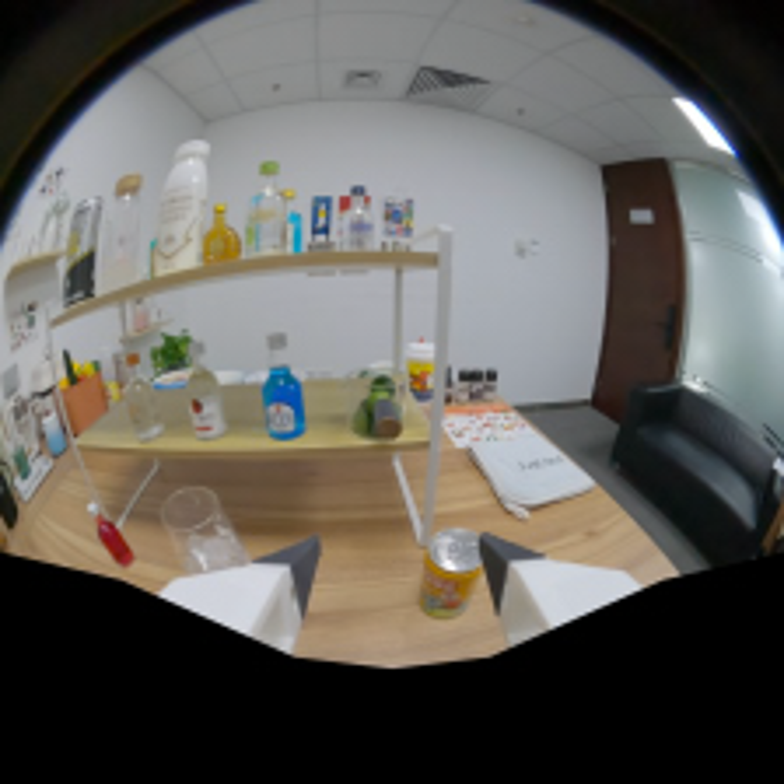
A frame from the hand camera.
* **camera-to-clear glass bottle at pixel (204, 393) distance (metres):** 0.26
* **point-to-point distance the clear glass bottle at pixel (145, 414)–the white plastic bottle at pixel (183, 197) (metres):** 0.22
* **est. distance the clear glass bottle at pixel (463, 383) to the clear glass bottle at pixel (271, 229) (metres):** 0.63
